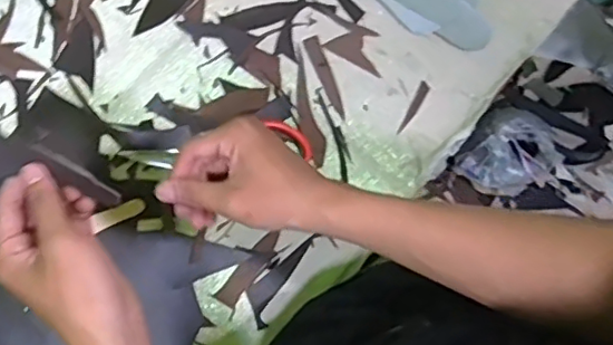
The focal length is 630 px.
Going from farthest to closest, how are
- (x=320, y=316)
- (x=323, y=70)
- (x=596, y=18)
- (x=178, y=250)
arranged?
(x=596, y=18)
(x=323, y=70)
(x=178, y=250)
(x=320, y=316)

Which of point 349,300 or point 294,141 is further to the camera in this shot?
point 294,141

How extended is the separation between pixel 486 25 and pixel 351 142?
231 mm

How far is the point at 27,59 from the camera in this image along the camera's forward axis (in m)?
0.674

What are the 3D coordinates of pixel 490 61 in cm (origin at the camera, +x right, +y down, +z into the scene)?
(21.5, -13.8, 82.2)

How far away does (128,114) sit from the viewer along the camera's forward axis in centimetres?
69.9

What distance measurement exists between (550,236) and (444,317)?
0.291ft

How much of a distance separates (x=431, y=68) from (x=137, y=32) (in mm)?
357

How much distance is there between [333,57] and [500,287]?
1.268 feet

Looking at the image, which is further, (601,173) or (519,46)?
(601,173)

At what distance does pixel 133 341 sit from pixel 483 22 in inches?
23.92

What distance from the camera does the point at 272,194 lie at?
473 mm

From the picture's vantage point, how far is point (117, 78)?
702 millimetres

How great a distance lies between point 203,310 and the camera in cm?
68.4

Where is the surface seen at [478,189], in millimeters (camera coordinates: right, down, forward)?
(364, 28, 1532)

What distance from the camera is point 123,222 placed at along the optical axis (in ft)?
2.195

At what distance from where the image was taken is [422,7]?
0.805m

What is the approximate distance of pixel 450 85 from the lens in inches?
31.58

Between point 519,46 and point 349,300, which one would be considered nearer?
point 349,300

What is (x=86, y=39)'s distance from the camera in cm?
69.4

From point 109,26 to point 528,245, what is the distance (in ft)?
1.617

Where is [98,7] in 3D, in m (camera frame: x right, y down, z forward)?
(-0.245, -0.196, 0.703)

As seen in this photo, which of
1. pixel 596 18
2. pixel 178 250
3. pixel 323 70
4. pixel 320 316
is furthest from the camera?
pixel 596 18
